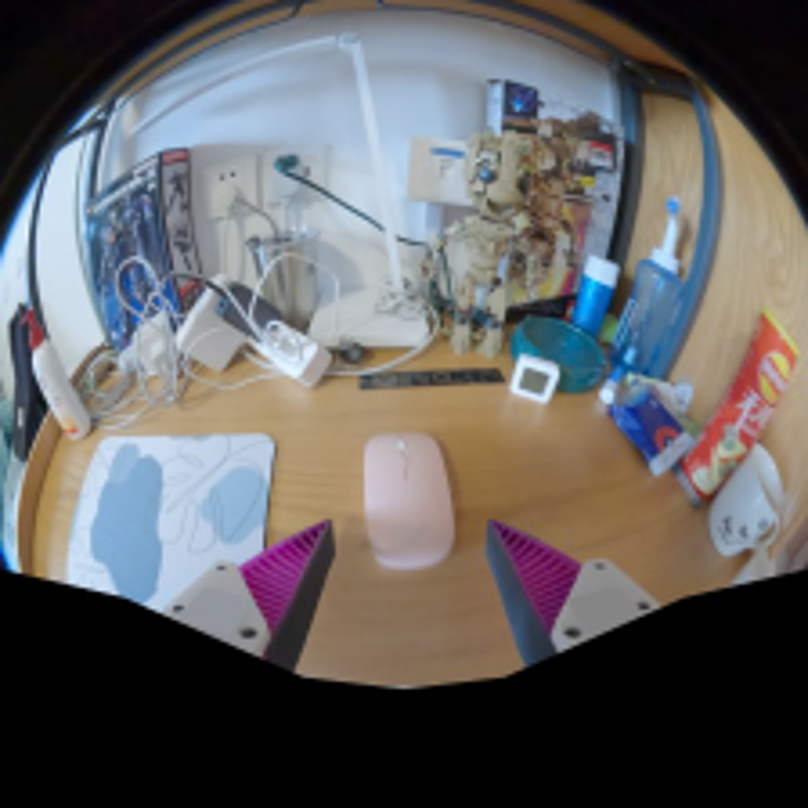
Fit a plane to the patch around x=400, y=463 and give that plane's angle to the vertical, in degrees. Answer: 88
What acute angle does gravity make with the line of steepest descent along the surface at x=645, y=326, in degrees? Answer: 12
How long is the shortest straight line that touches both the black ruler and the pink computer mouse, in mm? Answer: 78
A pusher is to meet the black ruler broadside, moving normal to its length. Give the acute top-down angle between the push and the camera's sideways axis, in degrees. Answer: 83
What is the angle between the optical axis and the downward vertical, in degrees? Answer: 46
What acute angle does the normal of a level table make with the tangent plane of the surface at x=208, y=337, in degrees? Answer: 2
